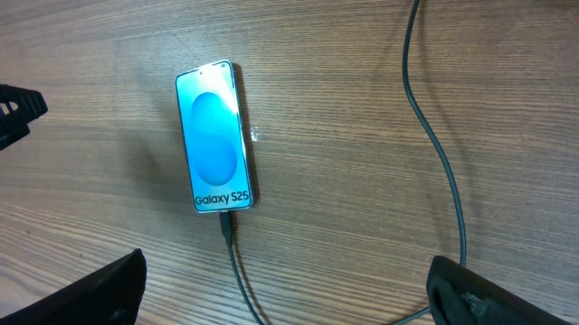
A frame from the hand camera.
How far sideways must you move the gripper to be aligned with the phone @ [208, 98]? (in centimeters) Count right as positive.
-7.9
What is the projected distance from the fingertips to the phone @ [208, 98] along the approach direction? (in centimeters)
21.9
